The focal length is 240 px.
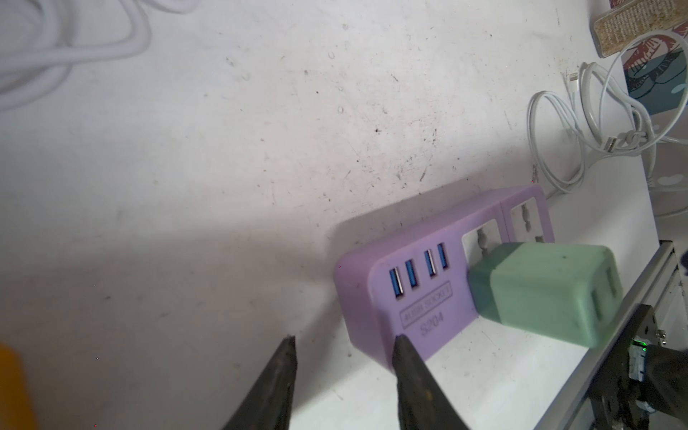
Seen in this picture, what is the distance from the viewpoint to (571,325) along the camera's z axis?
91mm

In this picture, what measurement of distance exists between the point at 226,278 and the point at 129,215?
0.040 meters

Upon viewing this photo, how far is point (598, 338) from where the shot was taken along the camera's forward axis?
88mm

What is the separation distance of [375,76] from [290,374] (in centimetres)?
14.9

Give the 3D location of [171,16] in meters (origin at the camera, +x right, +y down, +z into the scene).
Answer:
(-0.070, -0.075, 0.099)

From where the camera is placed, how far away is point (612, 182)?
1.059 ft

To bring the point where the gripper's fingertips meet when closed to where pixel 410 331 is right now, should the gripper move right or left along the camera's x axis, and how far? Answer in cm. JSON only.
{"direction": "right", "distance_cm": 2.9}

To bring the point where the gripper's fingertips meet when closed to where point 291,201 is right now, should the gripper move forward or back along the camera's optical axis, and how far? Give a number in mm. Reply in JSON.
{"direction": "forward", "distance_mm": 20}

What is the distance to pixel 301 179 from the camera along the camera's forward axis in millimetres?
119

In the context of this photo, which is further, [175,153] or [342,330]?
[342,330]

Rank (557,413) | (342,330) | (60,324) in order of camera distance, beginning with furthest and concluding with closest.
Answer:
(557,413), (342,330), (60,324)

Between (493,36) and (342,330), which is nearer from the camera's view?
(342,330)

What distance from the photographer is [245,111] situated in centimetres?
10.9

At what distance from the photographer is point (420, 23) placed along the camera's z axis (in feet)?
0.558

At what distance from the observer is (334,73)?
0.436 feet

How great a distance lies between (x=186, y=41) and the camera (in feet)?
0.330

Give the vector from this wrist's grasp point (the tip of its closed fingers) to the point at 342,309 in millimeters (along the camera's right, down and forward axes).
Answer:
(0, -3, 28)

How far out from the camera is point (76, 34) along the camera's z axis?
84mm

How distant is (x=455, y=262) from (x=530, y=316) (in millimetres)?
35

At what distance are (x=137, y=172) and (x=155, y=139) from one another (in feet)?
0.044

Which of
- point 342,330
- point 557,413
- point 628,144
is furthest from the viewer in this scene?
point 628,144

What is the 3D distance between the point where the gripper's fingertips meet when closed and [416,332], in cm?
3.3

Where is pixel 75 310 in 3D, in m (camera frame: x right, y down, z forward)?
(-0.088, 0.031, 0.079)

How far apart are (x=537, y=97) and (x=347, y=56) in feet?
0.716

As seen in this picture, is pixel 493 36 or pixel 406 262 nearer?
pixel 406 262

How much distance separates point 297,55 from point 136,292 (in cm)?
12.0

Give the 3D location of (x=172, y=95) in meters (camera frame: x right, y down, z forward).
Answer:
(-0.068, -0.043, 0.096)
